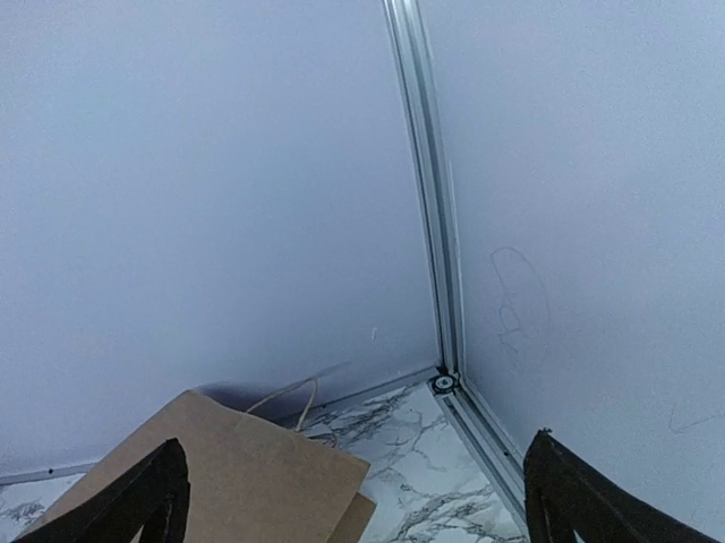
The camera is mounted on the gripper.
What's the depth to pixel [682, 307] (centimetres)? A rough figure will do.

Depth: 18 cm.

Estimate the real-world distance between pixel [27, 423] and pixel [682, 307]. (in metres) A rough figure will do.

0.84 m or so.

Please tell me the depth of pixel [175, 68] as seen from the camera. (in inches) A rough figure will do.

Close to 14 in.

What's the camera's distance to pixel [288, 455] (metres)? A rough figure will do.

About 0.36 m.

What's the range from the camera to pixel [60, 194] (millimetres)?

376 mm.

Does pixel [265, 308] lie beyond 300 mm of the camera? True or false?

True

